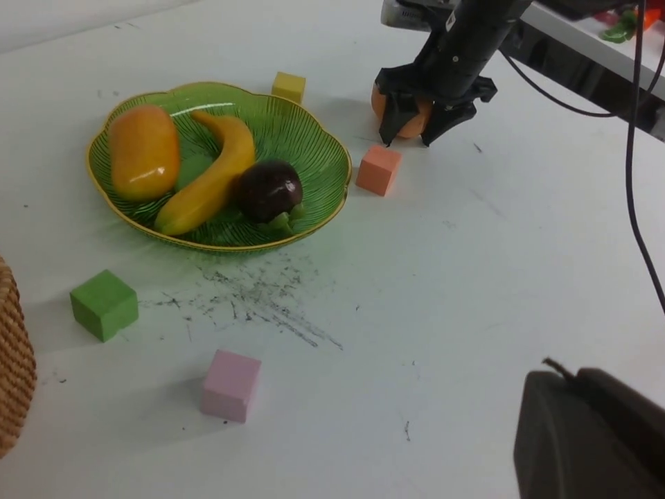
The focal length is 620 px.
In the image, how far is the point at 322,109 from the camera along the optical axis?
0.754 m

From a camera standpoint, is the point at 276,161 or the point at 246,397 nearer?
the point at 246,397

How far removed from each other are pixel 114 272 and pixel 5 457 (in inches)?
6.56

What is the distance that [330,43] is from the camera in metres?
0.878

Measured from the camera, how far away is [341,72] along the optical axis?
827 mm

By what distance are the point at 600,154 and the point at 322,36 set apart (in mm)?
406

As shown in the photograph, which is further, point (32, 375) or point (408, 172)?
point (408, 172)

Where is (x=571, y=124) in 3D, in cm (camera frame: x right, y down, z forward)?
(31.5, -16.5, 83.4)

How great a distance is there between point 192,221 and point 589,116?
1.956 feet

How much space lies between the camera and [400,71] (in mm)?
662

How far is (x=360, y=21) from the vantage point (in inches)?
37.08

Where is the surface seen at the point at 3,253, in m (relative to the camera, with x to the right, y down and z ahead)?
(-0.271, 0.003, 0.513)

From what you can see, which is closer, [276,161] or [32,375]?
[32,375]

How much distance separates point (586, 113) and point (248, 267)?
0.558 m

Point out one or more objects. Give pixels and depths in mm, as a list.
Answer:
- ball (420, 120): 694 mm

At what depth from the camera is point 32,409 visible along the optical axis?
16.76 inches

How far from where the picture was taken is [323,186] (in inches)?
23.98

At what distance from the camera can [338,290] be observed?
1.807 ft
